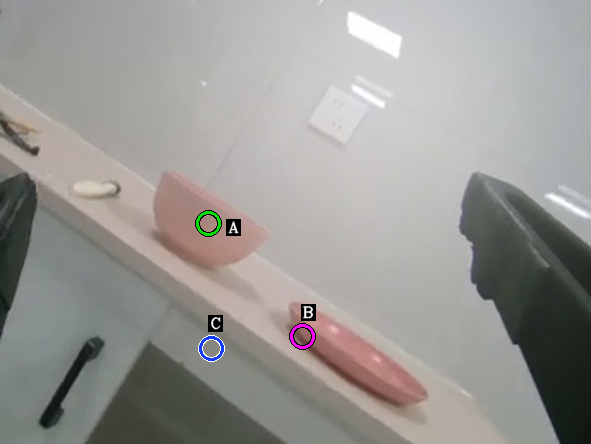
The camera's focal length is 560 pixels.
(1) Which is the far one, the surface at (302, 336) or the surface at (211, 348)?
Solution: The surface at (302, 336).
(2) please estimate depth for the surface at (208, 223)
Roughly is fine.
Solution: Roughly 583 mm.
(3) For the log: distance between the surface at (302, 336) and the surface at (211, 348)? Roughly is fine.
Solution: Roughly 117 mm.
